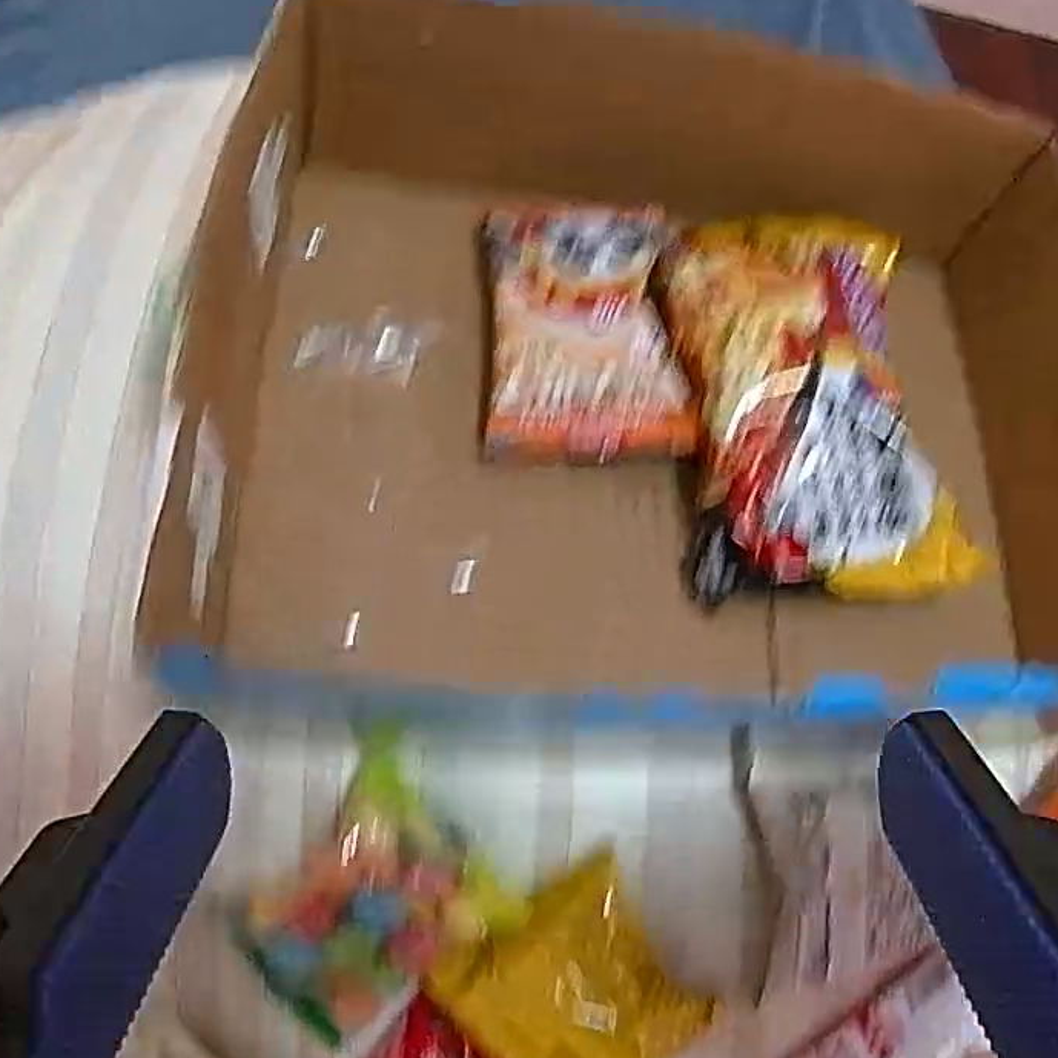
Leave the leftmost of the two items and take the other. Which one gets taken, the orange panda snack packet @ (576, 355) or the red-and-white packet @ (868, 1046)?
the red-and-white packet
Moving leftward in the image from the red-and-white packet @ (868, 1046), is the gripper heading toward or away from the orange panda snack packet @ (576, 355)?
toward
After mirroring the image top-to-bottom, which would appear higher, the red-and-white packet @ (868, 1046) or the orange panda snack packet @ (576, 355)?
the red-and-white packet
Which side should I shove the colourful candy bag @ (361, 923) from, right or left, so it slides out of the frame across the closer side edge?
right
